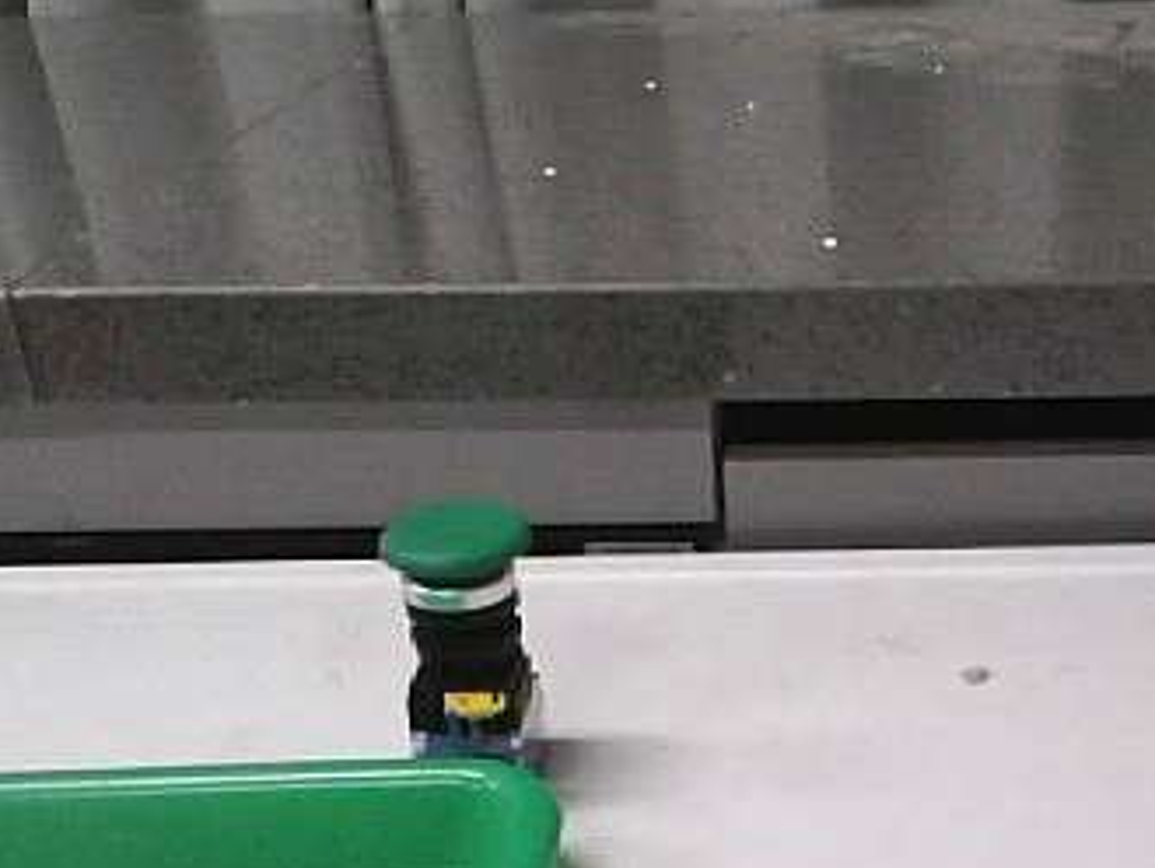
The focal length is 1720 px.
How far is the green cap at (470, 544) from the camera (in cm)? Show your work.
Actual size ≈ 3.7 cm
Opposite edges: (379, 544), (530, 544)
Size in the image = 530 - 379 = 151 px
Distance = focal length · actual size / size in the image = 1720 · 3.7 / 151 = 42.1 cm
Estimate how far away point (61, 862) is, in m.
0.425
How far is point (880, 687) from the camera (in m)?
0.516
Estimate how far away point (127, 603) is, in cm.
57.2
